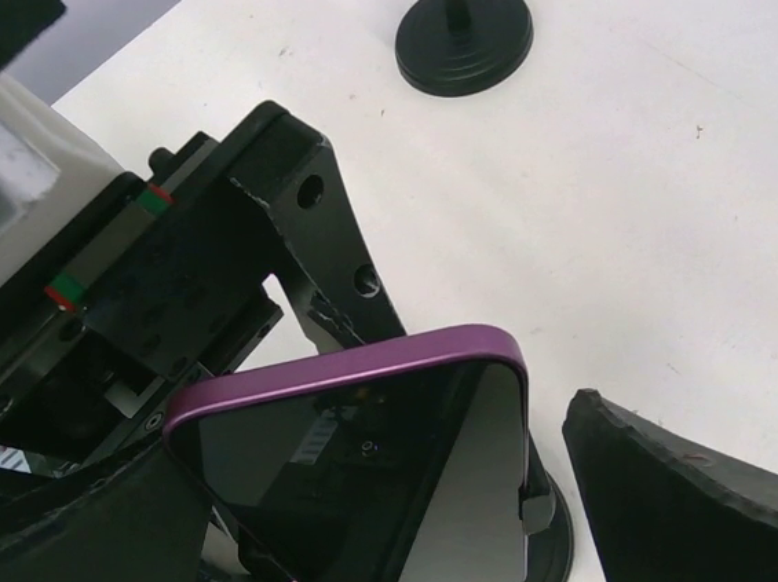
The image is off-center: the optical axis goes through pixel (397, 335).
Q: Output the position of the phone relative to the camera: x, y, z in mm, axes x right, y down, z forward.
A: (-6, 25, 121)
